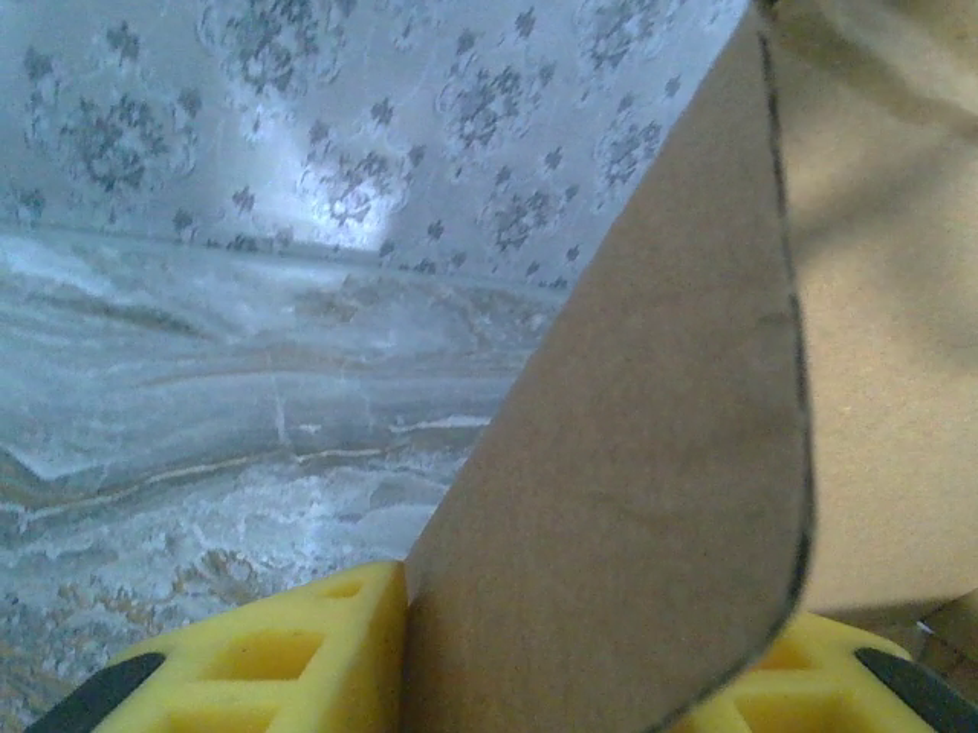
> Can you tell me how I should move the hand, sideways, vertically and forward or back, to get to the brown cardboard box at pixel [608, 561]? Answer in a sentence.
The move is 0.008 m to the right, 0.035 m up and 0.030 m back.
